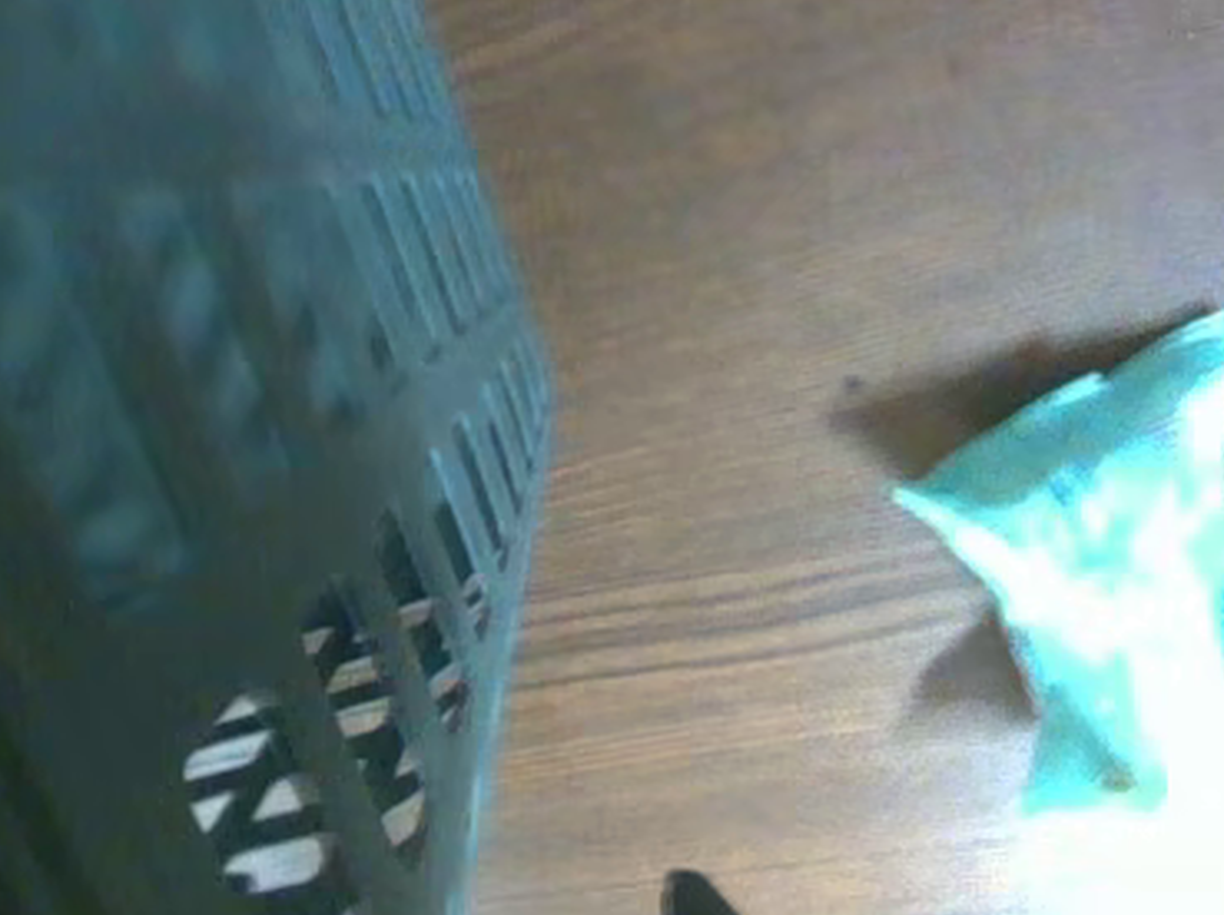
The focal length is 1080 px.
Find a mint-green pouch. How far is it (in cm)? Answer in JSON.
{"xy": [1079, 512], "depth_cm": 24.2}
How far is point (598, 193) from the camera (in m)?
0.278
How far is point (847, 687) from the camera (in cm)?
30.8
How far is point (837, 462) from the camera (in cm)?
28.7
